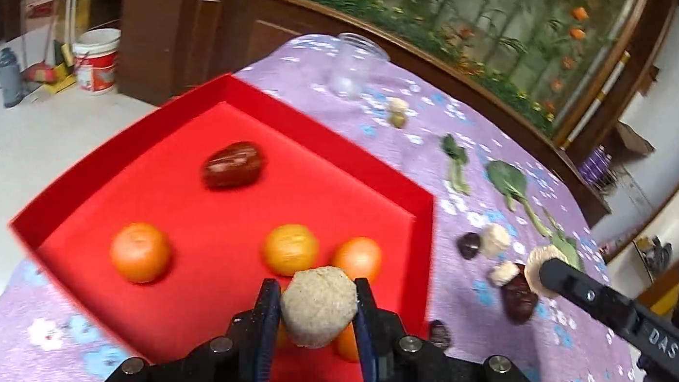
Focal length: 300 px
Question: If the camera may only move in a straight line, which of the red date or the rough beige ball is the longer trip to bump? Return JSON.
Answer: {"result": "the red date"}

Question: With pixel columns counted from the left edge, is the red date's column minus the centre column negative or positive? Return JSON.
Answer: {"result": "negative"}

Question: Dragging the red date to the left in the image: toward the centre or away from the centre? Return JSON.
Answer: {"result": "away from the centre"}

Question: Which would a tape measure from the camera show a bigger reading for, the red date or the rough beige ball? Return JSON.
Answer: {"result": "the red date"}

